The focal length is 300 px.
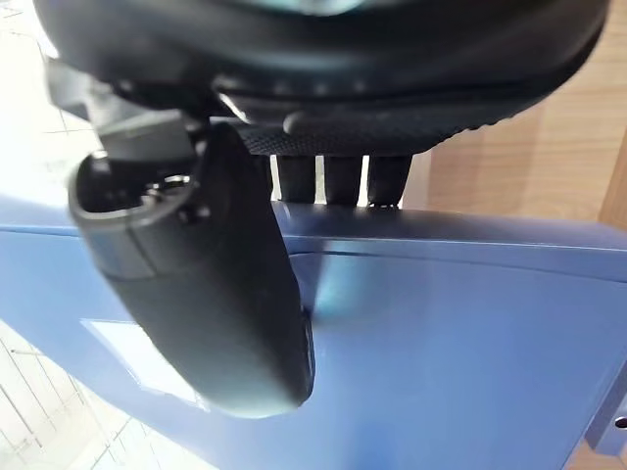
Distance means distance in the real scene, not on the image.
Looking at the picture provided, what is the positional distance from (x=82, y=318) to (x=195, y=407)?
89 millimetres

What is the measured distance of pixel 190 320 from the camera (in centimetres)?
5.9

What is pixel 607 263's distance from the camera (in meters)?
0.080

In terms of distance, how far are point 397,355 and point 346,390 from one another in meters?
0.035

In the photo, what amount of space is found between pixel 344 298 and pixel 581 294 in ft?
0.229

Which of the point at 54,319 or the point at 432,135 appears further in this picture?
the point at 54,319

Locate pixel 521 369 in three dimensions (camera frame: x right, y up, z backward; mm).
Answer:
(71, -47, -104)

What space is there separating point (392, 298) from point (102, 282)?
126mm

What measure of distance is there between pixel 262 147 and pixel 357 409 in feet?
0.411

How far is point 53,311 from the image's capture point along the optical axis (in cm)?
15.5

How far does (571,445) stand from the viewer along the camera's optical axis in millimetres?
122

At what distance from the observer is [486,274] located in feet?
0.283

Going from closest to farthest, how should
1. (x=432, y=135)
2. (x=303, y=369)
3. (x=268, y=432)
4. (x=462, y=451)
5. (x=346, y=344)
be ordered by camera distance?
(x=432, y=135)
(x=303, y=369)
(x=346, y=344)
(x=462, y=451)
(x=268, y=432)

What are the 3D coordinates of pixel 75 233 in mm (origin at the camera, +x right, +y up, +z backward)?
(-98, 1, -119)

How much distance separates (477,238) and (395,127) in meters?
0.043

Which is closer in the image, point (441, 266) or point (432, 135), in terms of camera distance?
point (432, 135)

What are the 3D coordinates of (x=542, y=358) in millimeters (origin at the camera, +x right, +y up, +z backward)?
(75, -42, -100)

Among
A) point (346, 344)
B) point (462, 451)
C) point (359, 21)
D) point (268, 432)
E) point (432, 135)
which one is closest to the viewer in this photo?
point (359, 21)

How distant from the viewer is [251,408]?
8.4 cm

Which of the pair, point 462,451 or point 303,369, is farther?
point 462,451

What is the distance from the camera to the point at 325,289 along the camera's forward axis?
0.334 feet

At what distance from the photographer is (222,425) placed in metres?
0.195

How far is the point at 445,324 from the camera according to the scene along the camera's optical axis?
99 millimetres
